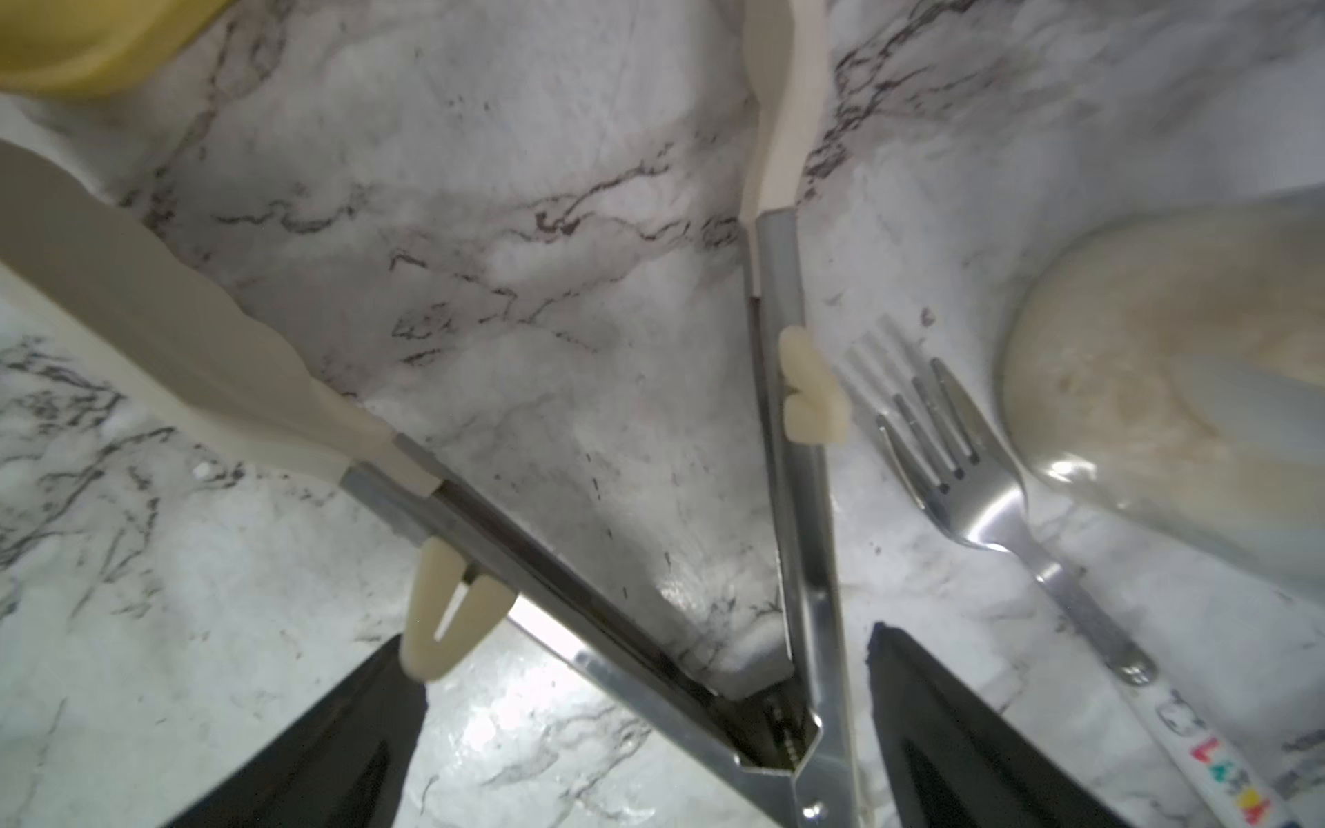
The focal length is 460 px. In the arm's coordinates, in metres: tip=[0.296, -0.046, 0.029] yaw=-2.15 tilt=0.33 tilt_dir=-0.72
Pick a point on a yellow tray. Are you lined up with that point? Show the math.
Yellow tray: pixel (112, 44)
Going straight down, the gripper lands at: (644, 606)
Offset right in the picture ≈ -0.103 m
Offset up in the picture ≈ 0.114 m
Picture right, in the arm's axes = (cos(yaw), sin(yaw)) = (cos(-2.15), sin(-2.15)) = (-0.547, -0.837)
Picture up, in the arm's axes = (-sin(yaw), cos(yaw)) = (0.837, -0.547)
Move = offset right × picture right + offset up × picture up = -0.103 × (-0.547, -0.837) + 0.114 × (0.837, -0.547) = (0.152, 0.024) m
Goal = tip + move = (0.296, -0.046) + (0.152, 0.024) = (0.448, -0.022) m
Length of the move = √(0.152² + 0.024²) = 0.154 m
Lined up (within 0.02 m)? 0.154 ≥ 0.02, so no
